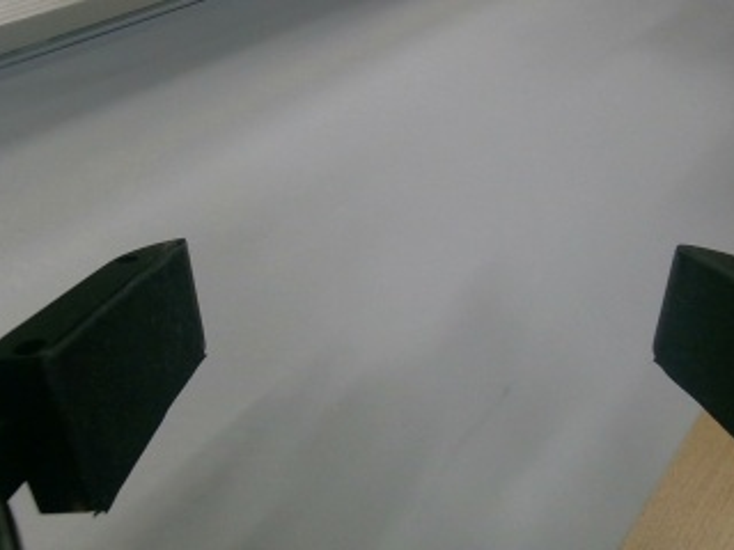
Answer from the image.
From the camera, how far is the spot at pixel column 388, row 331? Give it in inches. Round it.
Around 6 in.
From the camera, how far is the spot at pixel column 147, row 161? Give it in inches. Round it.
Around 7 in.
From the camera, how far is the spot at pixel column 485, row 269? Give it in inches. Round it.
Around 6 in.
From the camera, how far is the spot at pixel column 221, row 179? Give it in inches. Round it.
Around 7 in.
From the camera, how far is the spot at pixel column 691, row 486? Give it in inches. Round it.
Around 5 in.
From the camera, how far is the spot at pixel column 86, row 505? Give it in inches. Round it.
Around 3 in.
